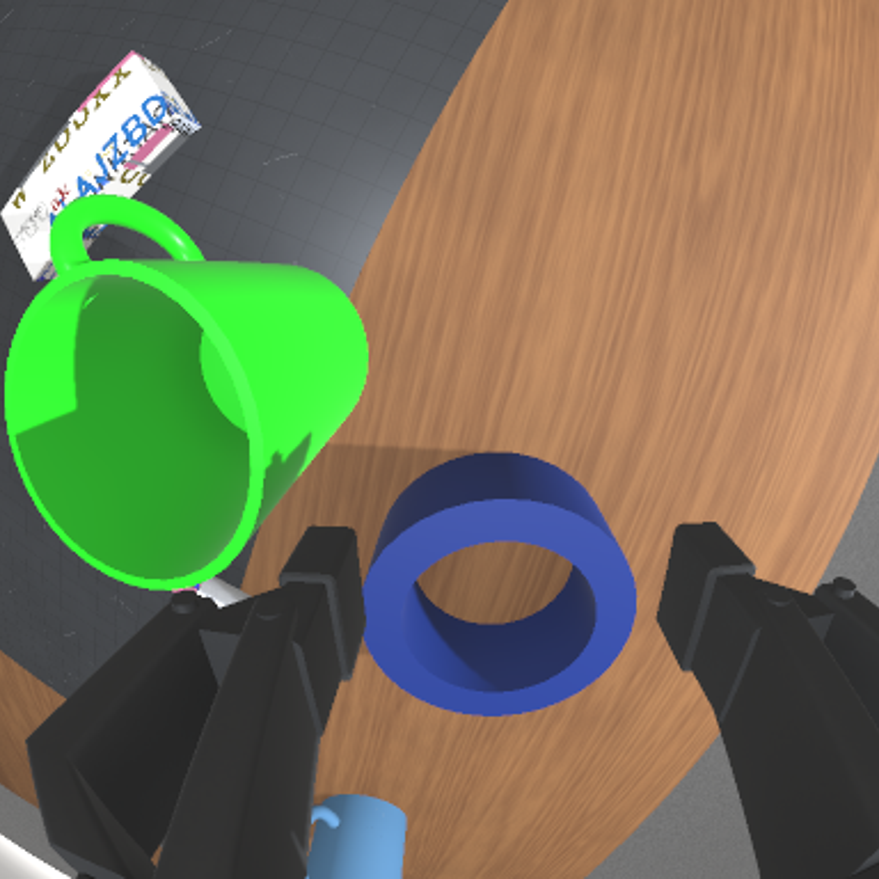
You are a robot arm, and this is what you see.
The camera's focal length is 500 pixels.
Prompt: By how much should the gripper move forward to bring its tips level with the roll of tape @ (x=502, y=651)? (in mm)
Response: roughly 95 mm

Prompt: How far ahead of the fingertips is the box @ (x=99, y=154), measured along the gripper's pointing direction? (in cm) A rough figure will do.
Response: roughly 9 cm

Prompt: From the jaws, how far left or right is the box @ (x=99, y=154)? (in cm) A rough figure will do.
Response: left by 16 cm

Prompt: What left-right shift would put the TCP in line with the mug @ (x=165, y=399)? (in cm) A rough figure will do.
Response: left by 12 cm

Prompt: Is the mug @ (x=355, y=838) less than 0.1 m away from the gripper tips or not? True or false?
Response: false

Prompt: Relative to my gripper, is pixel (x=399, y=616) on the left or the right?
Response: left

